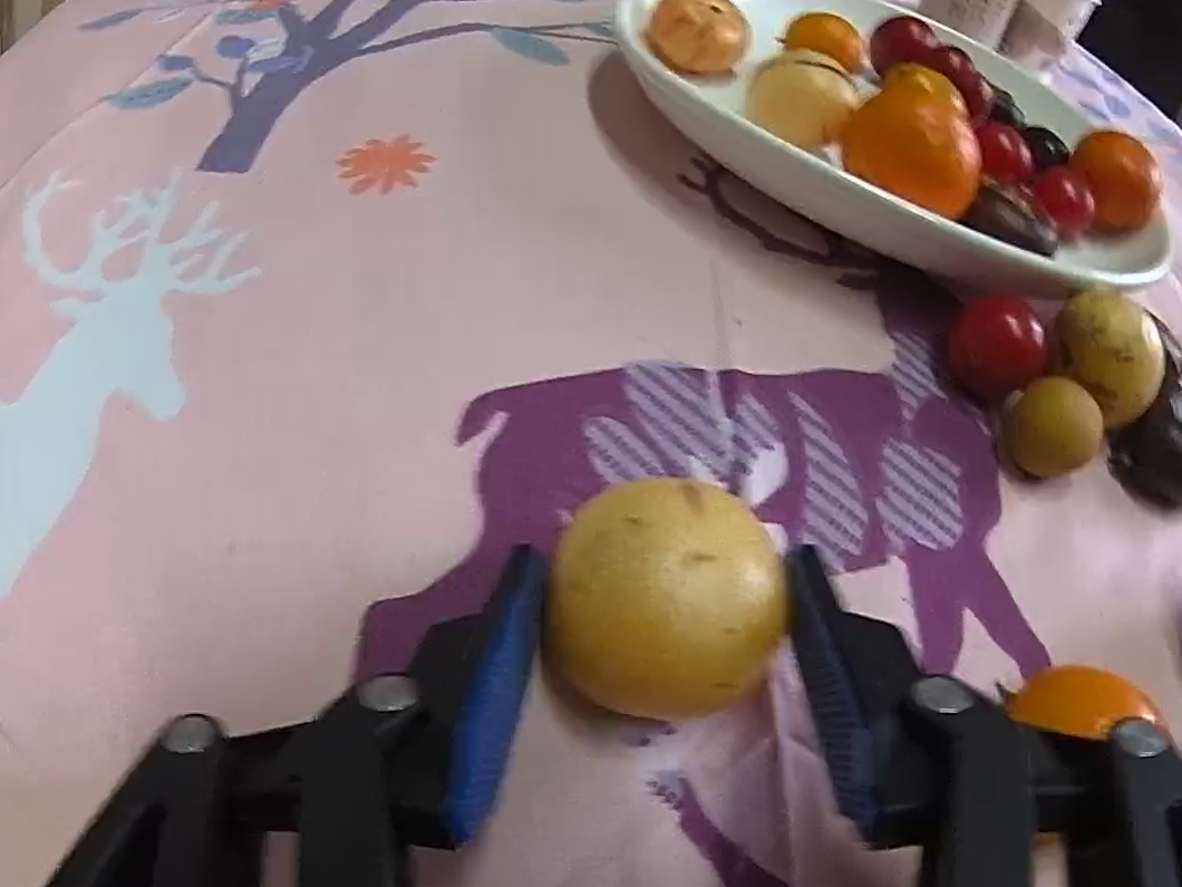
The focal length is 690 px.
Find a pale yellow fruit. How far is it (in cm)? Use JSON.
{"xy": [668, 597], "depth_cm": 10.2}
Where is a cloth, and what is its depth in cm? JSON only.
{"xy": [115, 132], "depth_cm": 19.2}
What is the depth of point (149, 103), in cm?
21.0
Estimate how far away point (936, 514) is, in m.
0.157
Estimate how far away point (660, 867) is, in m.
0.098
